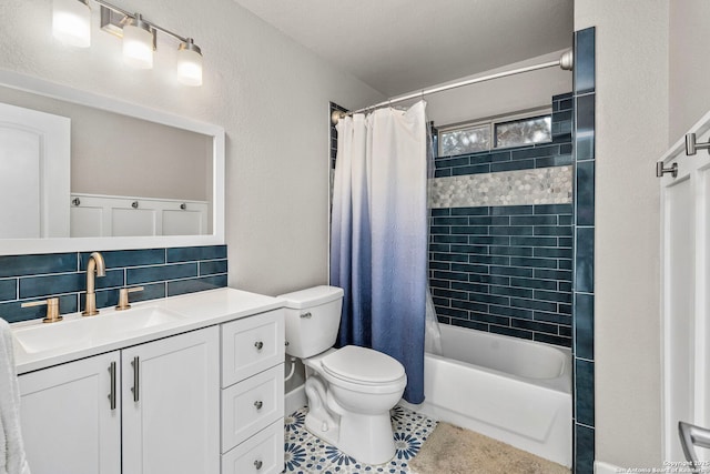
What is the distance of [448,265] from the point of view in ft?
9.47

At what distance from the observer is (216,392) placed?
1284 mm

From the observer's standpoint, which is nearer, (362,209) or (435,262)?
(362,209)

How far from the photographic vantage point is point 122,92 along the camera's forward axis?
142 centimetres

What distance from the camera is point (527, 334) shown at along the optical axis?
250cm

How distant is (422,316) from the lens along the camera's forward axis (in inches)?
80.5

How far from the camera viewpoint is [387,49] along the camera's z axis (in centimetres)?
228

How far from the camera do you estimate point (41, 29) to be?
122 cm

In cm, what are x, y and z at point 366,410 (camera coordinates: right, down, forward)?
(6, 89, 170)

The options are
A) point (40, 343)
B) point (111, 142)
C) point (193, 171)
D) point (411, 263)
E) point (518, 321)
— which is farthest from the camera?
point (518, 321)

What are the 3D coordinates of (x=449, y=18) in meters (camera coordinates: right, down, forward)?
(0.56, -1.29, 1.94)

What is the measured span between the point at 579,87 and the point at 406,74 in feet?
4.75

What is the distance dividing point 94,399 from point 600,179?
2.07 metres

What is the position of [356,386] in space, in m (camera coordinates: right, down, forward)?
(0.01, 0.76, 1.67)

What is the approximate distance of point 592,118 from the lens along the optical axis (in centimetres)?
149

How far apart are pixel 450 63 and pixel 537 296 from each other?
1.87m

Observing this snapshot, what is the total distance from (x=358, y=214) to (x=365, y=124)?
624 mm

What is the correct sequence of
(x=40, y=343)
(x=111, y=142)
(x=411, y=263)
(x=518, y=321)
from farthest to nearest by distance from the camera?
1. (x=518, y=321)
2. (x=411, y=263)
3. (x=111, y=142)
4. (x=40, y=343)

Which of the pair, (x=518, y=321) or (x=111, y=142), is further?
(x=518, y=321)

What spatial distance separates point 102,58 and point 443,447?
2.48 m

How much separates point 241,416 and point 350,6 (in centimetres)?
215

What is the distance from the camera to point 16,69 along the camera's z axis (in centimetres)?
117

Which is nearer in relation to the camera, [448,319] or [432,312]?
[432,312]
